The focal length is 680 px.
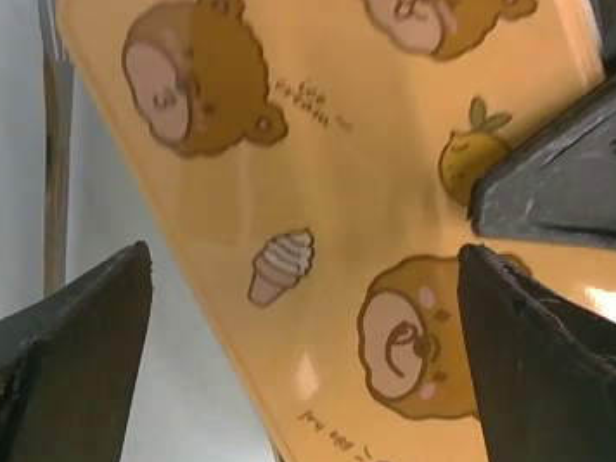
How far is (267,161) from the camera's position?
173 mm

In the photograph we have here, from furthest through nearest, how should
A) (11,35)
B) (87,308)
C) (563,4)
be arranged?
1. (11,35)
2. (563,4)
3. (87,308)

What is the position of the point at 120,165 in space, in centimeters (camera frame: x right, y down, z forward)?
(-7.9, -2.8, 28.2)

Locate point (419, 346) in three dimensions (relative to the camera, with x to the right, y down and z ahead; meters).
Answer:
(0.031, 0.032, 0.193)

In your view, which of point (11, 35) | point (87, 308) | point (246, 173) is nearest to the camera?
point (87, 308)

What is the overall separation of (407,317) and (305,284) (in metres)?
0.030

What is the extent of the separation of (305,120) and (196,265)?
50mm

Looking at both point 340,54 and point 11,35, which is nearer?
point 340,54

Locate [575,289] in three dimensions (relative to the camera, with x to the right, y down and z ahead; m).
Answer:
(0.069, 0.015, 0.176)

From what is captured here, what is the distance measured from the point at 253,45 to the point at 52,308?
0.084 meters

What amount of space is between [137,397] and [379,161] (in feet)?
0.572

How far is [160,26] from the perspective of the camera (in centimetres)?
16.2

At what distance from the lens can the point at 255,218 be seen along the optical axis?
0.179 metres

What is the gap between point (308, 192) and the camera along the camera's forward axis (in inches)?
6.91

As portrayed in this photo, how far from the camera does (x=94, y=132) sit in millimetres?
280

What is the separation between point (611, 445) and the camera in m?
0.076

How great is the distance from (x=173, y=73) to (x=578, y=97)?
100 millimetres

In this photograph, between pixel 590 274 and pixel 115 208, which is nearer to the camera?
pixel 590 274

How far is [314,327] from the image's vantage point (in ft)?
0.626

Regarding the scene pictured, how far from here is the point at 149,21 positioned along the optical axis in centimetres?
16.1

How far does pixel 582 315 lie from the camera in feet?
0.338

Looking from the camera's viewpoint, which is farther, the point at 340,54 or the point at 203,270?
the point at 203,270

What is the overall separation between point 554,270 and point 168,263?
16.6 cm
